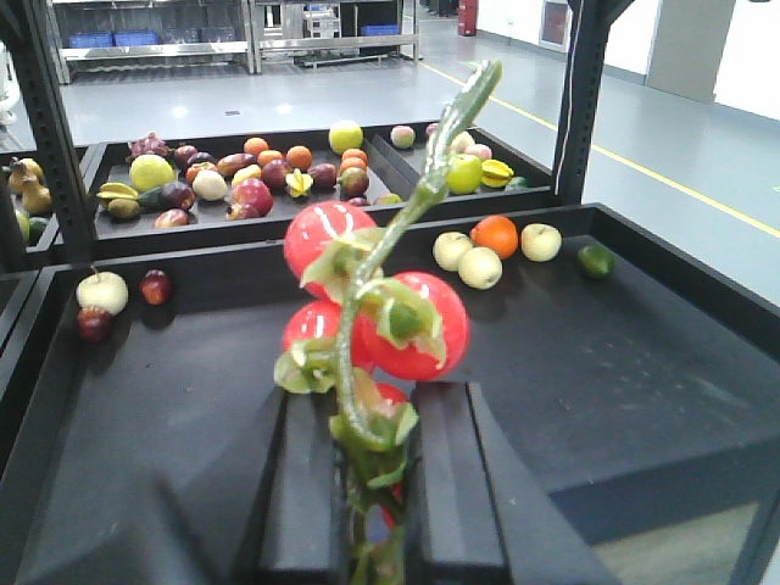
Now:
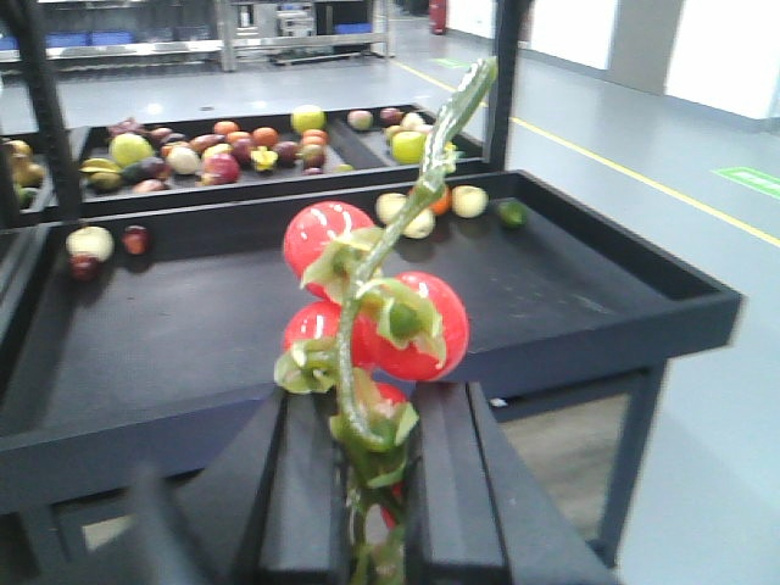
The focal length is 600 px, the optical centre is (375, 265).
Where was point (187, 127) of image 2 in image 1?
[214, 144]
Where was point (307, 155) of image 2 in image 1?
[347, 180]
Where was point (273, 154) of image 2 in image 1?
[308, 177]
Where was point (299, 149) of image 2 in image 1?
[337, 172]
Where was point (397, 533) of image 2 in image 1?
moved
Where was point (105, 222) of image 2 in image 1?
[120, 266]
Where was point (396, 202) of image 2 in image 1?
[457, 244]
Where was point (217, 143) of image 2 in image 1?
[247, 164]
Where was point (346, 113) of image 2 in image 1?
[388, 130]
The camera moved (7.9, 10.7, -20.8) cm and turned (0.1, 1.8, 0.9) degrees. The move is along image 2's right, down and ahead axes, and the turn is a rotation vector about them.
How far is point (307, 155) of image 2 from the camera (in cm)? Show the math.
Same point in image 1: (347, 180)
Lens distortion: small
Without the rotation = (347, 180) rotated by (-0.1, -1.8, -0.9) degrees = (327, 181)
Parallax in y = 181 − 155 = 26 px
Pixels from centre = 181 − 265 = -84 px
Depth = (focal length × move down − pixels from centre × move ahead) / parallax = (600 × 10.7 − (-84) × (-20.8)) / 26 = (6420 − 1747.2) / 26 = 4672.8 / 26 = 179.7 cm
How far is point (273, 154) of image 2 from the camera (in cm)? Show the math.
Same point in image 1: (308, 177)
Lens distortion: small
Without the rotation = (308, 177) rotated by (-0.1, -1.8, -0.9) degrees = (287, 179)
Parallax in y = 179 − 154 = 25 px
Pixels from centre = 179 − 265 = -86 px
Depth = (focal length × move down − pixels from centre × move ahead) / parallax = (600 × 10.7 − (-86) × (-20.8)) / 25 = (6420 − 1788.8) / 25 = 4631.2 / 25 = 185.2 cm
